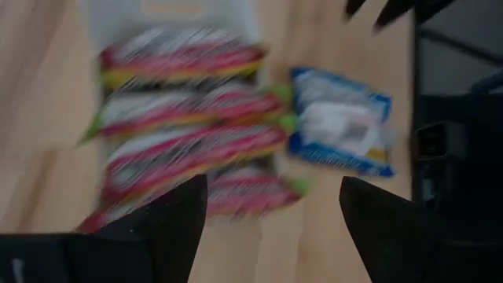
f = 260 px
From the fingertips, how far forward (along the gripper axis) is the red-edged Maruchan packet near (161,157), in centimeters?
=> about 5.6 centimeters
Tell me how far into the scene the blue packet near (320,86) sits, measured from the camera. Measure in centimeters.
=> about 30.4 centimeters
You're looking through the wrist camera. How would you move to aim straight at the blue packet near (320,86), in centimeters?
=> 6.9 centimeters to the right and 1.5 centimeters up
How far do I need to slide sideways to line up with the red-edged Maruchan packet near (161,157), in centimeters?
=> 7.1 centimeters to the left
